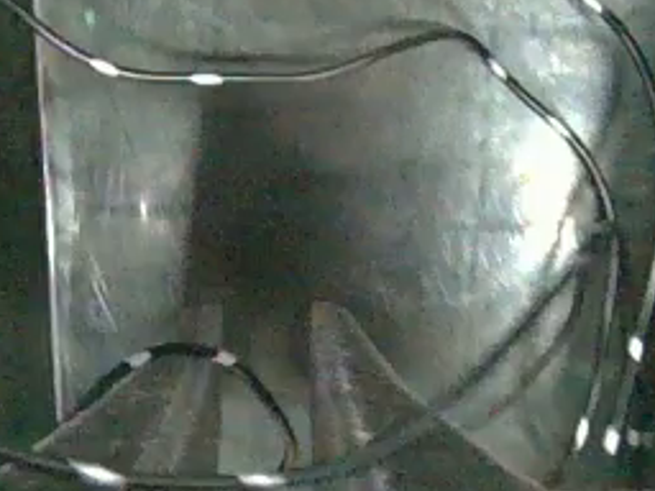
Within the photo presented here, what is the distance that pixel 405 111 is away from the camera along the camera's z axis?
0.500 feet

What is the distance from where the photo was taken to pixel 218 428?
164 millimetres

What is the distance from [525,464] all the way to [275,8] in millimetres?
87

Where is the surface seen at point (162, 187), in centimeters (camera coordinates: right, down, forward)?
(-2.6, -0.9, 15.9)

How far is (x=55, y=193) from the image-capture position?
0.161 m

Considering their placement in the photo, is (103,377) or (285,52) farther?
(103,377)

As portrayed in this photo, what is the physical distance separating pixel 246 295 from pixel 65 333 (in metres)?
0.032

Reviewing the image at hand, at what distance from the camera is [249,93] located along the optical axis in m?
0.153

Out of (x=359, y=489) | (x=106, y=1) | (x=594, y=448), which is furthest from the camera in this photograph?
(x=594, y=448)

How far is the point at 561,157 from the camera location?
0.154 meters

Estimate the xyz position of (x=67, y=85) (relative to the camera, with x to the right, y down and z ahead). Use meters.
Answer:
(-0.040, -0.025, 0.154)

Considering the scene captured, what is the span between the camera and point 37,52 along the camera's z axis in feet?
0.498

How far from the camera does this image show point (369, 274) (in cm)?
16.3

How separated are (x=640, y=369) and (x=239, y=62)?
0.078 m

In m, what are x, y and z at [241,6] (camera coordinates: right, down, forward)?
(-0.013, -0.036, 0.148)

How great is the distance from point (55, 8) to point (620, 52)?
0.277ft

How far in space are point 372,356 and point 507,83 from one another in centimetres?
5.3

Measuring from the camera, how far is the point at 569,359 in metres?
0.166

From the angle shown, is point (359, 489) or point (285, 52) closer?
point (359, 489)

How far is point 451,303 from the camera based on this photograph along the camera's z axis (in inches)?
6.45

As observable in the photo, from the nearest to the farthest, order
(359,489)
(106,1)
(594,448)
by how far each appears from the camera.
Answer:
(359,489), (106,1), (594,448)

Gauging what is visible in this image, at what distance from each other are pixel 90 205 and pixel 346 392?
71mm
